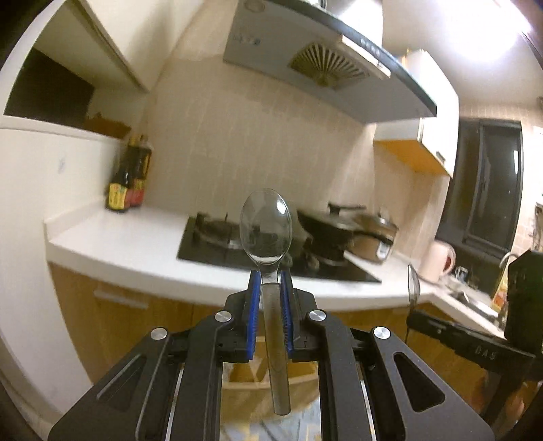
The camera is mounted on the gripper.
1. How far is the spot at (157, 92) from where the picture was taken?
Around 71.7cm.
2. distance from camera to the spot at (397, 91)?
It's about 61.5cm away.
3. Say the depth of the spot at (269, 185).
The camera is 101.9cm from the spot at (269, 185).
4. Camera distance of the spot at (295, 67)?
It's about 75.4cm away.
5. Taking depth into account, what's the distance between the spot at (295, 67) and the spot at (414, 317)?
I get 101.4cm.
